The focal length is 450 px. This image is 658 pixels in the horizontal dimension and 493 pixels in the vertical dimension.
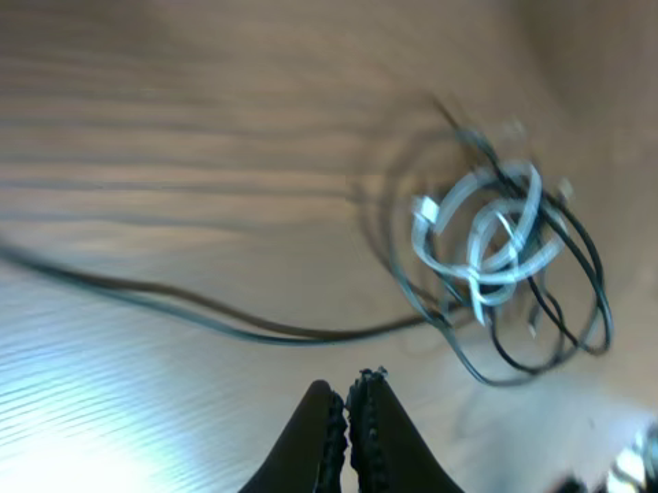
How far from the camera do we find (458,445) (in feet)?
1.291

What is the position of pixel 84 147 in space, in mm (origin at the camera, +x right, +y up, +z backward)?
(-107, 43, -198)

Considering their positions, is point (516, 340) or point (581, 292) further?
point (581, 292)

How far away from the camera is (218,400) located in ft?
0.820

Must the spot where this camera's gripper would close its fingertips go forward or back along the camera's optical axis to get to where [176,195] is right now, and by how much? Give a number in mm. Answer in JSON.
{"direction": "forward", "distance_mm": 129}

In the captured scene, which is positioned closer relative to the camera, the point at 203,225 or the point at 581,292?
the point at 203,225

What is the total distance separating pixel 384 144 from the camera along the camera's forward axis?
0.300 meters

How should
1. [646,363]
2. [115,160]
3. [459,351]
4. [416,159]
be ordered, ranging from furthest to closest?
[646,363]
[459,351]
[416,159]
[115,160]

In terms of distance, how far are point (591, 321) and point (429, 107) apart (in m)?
0.379

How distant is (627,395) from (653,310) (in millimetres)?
140

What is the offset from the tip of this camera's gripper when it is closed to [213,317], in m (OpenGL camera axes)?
(-0.065, -0.004, -0.147)

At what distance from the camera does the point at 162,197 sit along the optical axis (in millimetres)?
220

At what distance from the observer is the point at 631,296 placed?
604 mm

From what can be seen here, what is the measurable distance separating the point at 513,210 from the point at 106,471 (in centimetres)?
35.4

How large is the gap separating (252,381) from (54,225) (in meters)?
0.133

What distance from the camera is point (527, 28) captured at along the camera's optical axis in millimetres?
383

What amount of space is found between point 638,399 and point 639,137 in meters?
0.405

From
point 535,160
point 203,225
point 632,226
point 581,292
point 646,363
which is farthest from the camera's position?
point 646,363

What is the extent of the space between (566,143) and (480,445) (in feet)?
1.034

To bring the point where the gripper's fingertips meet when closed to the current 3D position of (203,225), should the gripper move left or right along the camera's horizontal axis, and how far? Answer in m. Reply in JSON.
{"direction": "left", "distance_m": 0.068}

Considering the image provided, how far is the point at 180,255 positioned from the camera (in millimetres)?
228

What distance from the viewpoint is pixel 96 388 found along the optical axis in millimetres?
212

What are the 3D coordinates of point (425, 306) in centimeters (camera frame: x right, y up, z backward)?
(7.6, -4.7, -34.5)

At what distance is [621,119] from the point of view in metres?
0.522

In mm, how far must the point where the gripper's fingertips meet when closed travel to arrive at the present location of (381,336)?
230

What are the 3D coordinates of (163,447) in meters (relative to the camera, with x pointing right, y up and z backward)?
(-0.086, -0.105, -0.235)

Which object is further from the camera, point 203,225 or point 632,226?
point 632,226
